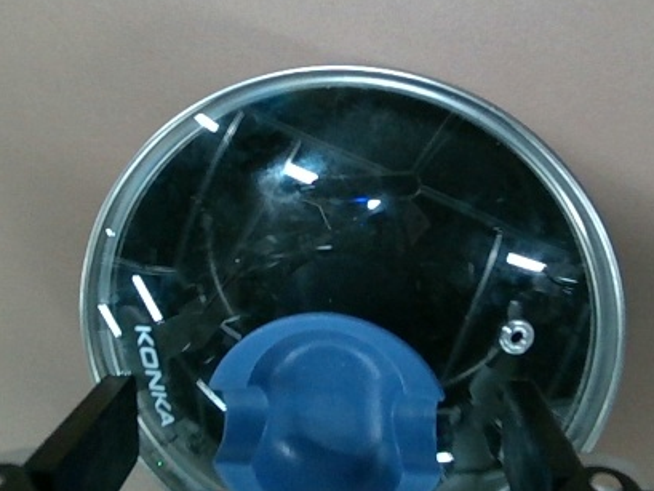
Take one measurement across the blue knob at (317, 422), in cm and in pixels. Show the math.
Actual size ≈ 5.5 cm
Endpoints: (224, 422), (435, 422)
Apparent size = 435 - 224 = 211 px
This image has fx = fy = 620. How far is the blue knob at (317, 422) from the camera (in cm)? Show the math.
Depth = focal length * actual size / apparent size = 620 * 5.5 / 211 = 16.2 cm
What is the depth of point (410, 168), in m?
0.194
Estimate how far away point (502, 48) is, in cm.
25.9
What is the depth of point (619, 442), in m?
0.292
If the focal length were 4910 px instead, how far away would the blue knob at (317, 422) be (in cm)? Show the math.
Depth = focal length * actual size / apparent size = 4910 * 5.5 / 211 = 128.0 cm
